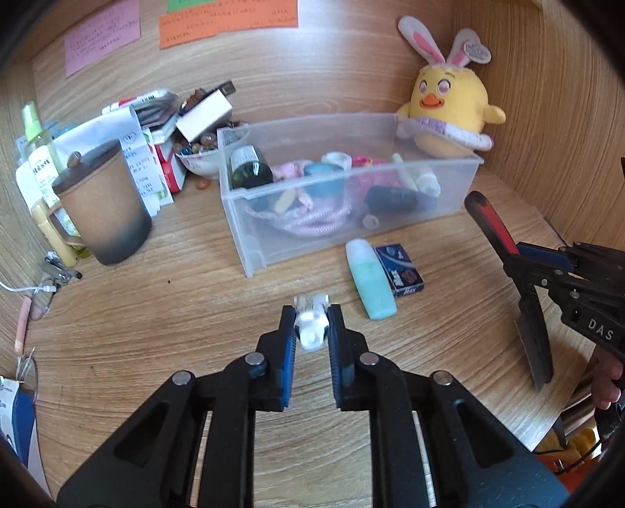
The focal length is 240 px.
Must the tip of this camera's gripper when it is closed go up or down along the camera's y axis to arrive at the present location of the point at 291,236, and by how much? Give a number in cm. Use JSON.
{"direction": "up", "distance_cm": 4.7}

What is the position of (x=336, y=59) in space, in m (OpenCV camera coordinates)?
(0.039, -0.316, 0.297)

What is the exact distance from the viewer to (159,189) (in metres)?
0.26

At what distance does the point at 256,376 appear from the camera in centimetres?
7.1

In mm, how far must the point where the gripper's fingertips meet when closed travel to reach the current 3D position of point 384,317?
59

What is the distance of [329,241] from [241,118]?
0.881ft

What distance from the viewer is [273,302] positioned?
0.17m

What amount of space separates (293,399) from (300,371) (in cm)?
2.0

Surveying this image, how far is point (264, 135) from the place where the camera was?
0.851 feet

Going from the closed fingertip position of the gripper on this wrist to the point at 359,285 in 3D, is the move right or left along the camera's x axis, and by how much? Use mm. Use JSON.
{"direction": "right", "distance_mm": 34}

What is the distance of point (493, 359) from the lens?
0.13 meters

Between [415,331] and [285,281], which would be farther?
[285,281]

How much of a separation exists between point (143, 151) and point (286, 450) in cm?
31.4

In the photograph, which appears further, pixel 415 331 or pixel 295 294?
pixel 295 294

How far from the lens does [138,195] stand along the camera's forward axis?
205 millimetres

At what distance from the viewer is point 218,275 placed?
0.19 metres

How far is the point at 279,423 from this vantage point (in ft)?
0.37

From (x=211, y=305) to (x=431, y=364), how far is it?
166 mm

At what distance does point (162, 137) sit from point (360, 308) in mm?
278

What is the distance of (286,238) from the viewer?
0.594ft

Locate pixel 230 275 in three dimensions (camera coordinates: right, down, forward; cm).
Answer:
(-6.9, 1.8, 19.2)

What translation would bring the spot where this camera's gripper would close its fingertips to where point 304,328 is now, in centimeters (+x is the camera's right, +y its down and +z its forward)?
(-0.4, -0.1, -2.6)

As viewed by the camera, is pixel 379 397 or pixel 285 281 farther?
pixel 285 281

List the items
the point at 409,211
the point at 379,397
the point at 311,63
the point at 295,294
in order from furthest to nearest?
the point at 311,63 > the point at 409,211 > the point at 295,294 > the point at 379,397

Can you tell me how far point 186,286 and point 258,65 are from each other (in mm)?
325

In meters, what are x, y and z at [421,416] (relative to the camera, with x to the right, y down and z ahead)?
(0.036, 0.054, 0.061)

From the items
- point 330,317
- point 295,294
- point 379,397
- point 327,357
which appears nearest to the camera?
point 379,397
